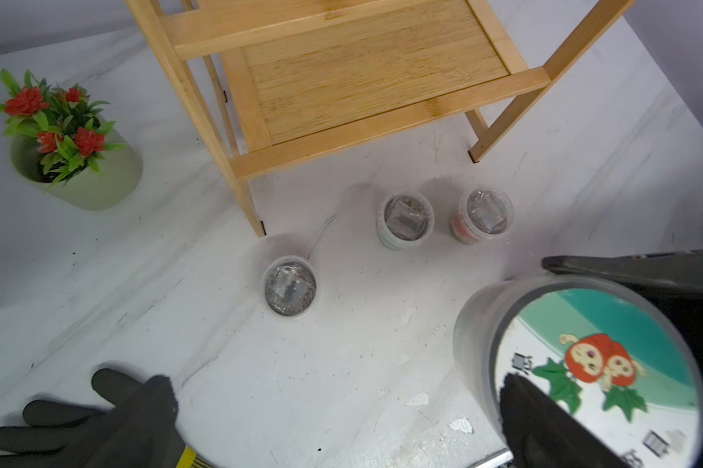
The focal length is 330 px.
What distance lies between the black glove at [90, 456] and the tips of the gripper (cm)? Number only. 6
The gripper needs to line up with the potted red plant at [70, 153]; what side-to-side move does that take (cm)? left: 28
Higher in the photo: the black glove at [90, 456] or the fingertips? The fingertips.
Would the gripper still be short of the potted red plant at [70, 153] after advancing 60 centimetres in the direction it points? No.
